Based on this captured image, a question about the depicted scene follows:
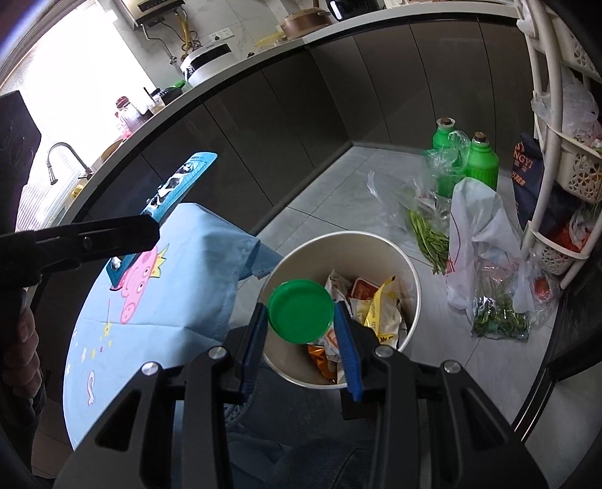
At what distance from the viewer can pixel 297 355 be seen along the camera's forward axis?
0.31 m

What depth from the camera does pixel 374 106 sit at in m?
1.03

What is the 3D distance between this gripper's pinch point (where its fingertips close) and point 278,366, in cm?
13.9

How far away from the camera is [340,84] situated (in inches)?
41.11

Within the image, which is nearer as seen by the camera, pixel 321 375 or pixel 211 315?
pixel 211 315

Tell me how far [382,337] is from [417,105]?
1.08 metres

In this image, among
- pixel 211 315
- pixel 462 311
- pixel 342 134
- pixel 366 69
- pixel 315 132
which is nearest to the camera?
pixel 211 315

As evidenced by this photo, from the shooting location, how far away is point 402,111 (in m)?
0.93

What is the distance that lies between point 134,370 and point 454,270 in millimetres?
742

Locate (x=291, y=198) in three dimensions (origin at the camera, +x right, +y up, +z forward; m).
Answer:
(-0.063, 0.296, 1.287)

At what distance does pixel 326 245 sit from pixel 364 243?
0.175 ft

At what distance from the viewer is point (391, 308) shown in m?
0.29

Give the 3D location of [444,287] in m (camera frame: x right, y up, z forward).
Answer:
(0.460, -0.122, 0.639)

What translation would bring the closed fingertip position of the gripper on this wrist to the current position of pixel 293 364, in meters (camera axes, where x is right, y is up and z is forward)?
(-0.013, -0.114, 0.151)

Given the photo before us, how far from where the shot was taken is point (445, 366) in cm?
6.4

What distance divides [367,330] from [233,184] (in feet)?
3.50

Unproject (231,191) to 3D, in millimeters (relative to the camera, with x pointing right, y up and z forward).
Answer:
(-335, 282, 1046)

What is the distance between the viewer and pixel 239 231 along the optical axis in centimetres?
30.5

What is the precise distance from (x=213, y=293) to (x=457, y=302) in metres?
0.66

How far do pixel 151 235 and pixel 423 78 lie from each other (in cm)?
112.4

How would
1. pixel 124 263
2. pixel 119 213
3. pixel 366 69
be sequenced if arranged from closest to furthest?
1. pixel 124 263
2. pixel 119 213
3. pixel 366 69

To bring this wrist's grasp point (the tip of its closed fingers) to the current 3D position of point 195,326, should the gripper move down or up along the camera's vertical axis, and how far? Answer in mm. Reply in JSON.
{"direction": "down", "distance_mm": 33}

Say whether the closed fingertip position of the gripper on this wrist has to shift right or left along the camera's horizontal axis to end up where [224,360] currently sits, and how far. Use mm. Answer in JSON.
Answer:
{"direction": "left", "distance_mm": 28}

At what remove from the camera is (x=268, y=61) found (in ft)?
2.82

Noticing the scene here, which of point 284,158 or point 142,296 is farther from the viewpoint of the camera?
point 284,158

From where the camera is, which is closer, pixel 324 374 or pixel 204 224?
pixel 204 224

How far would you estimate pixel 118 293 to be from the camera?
31.0 centimetres
